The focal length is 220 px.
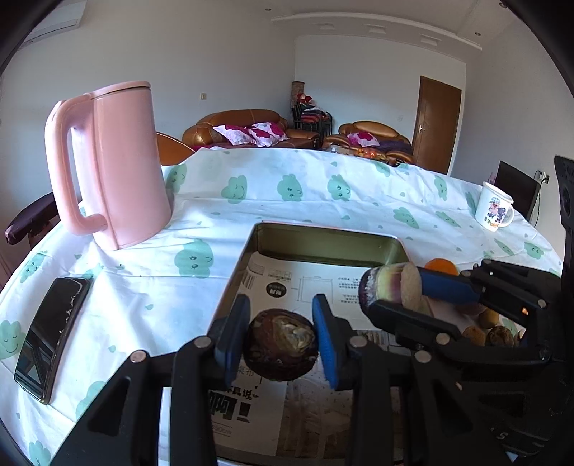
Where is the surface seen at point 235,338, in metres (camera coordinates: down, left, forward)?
(0.038, 0.018, 0.082)

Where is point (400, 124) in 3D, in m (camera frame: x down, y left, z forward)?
(-2.301, -2.273, 3.261)

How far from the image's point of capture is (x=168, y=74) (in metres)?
1.653

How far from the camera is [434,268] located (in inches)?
7.43

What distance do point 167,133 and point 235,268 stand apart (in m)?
2.620

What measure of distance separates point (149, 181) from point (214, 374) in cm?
27.2

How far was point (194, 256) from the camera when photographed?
0.230 meters

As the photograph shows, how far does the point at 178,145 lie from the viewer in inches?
41.65

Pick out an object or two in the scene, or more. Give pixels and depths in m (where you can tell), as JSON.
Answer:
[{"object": "white mug", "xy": [493, 206]}, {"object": "paper-lined metal tray", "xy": [323, 247], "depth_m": 0.227}, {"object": "pink kettle", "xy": [111, 165], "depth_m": 0.191}, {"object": "dark brown round fruit", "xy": [282, 344], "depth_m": 0.089}, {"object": "black phone", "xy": [54, 333]}]

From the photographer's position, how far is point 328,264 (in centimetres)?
23.2

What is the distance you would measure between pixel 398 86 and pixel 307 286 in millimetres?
4595

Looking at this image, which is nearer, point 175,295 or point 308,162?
point 175,295

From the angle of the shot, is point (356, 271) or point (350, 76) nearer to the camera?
point (356, 271)

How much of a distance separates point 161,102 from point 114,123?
2.441 metres

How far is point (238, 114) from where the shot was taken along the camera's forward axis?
8.576ft

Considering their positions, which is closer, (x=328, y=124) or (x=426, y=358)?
(x=426, y=358)

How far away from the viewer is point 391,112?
3.228 m

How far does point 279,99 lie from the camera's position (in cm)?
356.4
